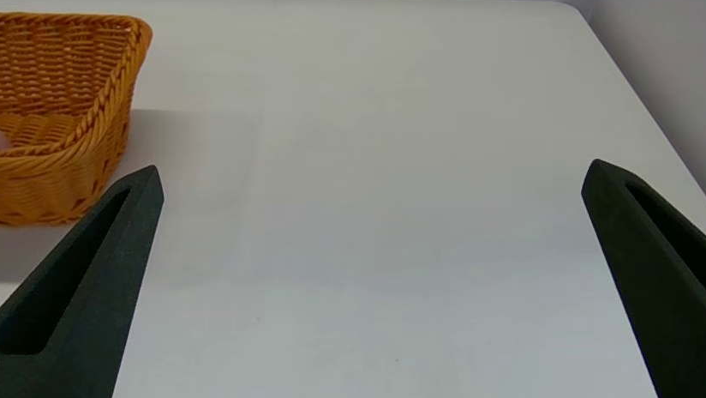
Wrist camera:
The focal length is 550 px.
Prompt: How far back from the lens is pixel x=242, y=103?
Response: Relative to the camera, pixel x=242, y=103 sits at a depth of 52.8 cm.

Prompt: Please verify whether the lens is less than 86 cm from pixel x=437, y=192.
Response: yes

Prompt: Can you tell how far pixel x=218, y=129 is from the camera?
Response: In this image, the depth of pixel x=218, y=129 is roughly 49.4 cm.

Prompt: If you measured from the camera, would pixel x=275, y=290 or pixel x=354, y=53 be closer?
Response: From the camera's viewpoint, the closer of pixel x=275, y=290 and pixel x=354, y=53 is pixel x=275, y=290.

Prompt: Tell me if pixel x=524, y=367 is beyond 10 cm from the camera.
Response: yes

